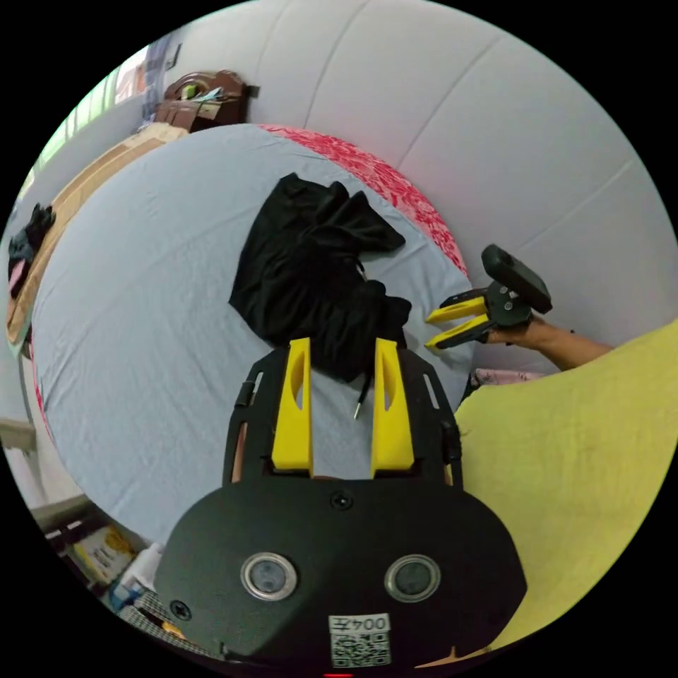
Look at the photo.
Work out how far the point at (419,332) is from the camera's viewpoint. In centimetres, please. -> 37cm.
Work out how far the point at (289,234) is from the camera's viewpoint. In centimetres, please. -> 31cm.
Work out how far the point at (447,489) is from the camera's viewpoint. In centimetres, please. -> 5cm.
